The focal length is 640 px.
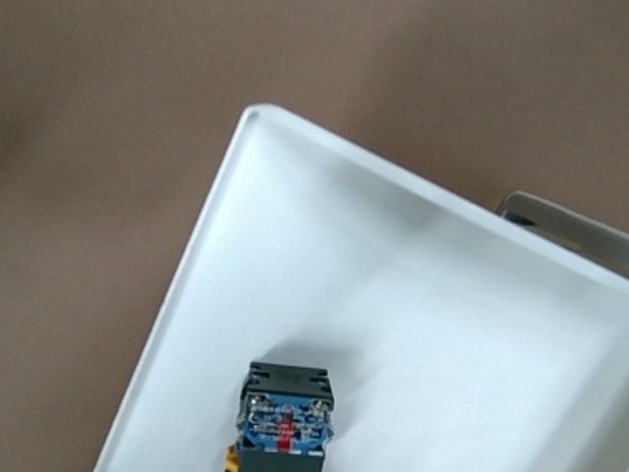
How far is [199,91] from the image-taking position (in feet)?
1.240

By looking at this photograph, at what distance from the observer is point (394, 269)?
0.828 feet

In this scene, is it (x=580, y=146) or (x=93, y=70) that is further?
(x=580, y=146)

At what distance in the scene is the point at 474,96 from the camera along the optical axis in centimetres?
38.6

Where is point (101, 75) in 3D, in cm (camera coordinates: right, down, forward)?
(-11.9, -8.9, 37.3)

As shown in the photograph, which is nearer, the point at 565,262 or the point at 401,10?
the point at 565,262

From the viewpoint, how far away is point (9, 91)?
373 millimetres

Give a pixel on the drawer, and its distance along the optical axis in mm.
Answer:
(477, 338), 261 mm

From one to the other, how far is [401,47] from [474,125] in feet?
0.209

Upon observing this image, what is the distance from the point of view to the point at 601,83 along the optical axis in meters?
0.389

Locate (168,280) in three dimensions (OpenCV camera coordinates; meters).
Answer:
(-0.091, 0.028, 0.402)

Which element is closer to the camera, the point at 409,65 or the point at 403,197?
the point at 403,197

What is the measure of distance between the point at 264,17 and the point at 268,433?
23.8 cm

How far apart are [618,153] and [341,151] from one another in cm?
24.2

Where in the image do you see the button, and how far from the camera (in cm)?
[278,461], 23.5 cm

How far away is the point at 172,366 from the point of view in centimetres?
26.1

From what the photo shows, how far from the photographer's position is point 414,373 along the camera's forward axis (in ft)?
0.867

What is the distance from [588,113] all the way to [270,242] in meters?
0.247

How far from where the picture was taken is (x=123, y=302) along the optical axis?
40.4cm
